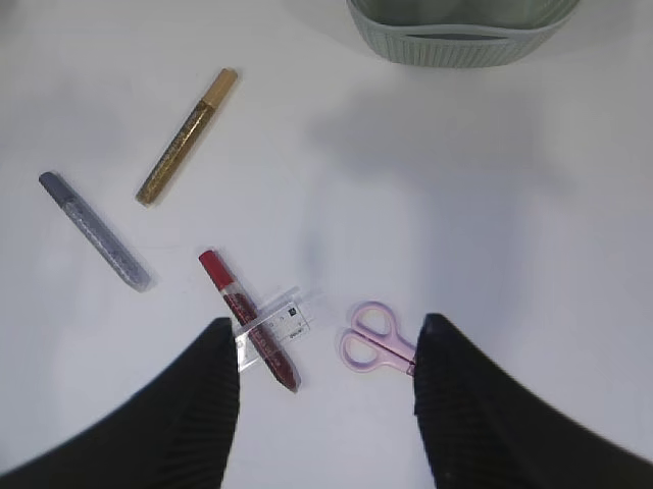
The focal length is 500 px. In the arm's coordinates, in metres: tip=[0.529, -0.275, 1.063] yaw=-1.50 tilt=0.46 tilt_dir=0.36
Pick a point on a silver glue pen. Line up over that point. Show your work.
Silver glue pen: pixel (83, 216)
Spot straight below the gripper: (367, 261)
Error right in the picture ≈ -0.234 m
Error up in the picture ≈ 0.038 m
Picture right, in the arm's axes = (cos(yaw), sin(yaw)) = (cos(-1.50), sin(-1.50)) = (0.071, -0.997)
Picture up, in the arm's axes = (-sin(yaw), cos(yaw)) = (0.997, 0.071)
Move = error right * picture right + error up * picture up = -0.234 * (0.071, -0.997) + 0.038 * (0.997, 0.071) = (0.021, 0.236) m
New position = tip + move = (0.529, -0.275) + (0.021, 0.236) = (0.550, -0.039) m
Distance to move = sqrt(0.021^2 + 0.236^2) = 0.237 m
Lined up already (within 0.02 m)? 0.237 >= 0.02, so no
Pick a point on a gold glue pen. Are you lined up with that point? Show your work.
Gold glue pen: pixel (202, 112)
Spot straight below the gripper: (367, 261)
Error right in the picture ≈ -0.132 m
Error up in the picture ≈ 0.122 m
Picture right, in the arm's axes = (cos(yaw), sin(yaw)) = (cos(-1.50), sin(-1.50)) = (0.071, -0.997)
Picture up, in the arm's axes = (-sin(yaw), cos(yaw)) = (0.997, 0.071)
Move = error right * picture right + error up * picture up = -0.132 * (0.071, -0.997) + 0.122 * (0.997, 0.071) = (0.112, 0.140) m
New position = tip + move = (0.529, -0.275) + (0.112, 0.140) = (0.641, -0.135) m
Distance to move = sqrt(0.112^2 + 0.140^2) = 0.179 m
Lined up (within 0.02 m)? 0.179 >= 0.02, so no
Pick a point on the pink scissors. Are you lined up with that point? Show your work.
Pink scissors: pixel (395, 354)
Spot straight below the gripper: (367, 261)
Error right in the picture ≈ 0.021 m
Error up in the picture ≈ -0.070 m
Picture right, in the arm's axes = (cos(yaw), sin(yaw)) = (cos(-1.50), sin(-1.50)) = (0.071, -0.997)
Picture up, in the arm's axes = (-sin(yaw), cos(yaw)) = (0.997, 0.071)
Move = error right * picture right + error up * picture up = 0.021 * (0.071, -0.997) + (-0.070) * (0.997, 0.071) = (-0.068, -0.026) m
New position = tip + move = (0.529, -0.275) + (-0.068, -0.026) = (0.461, -0.301) m
Distance to move = sqrt((-0.068)^2 + (-0.026)^2) = 0.073 m
Lined up (within 0.02 m)? 0.073 >= 0.02, so no
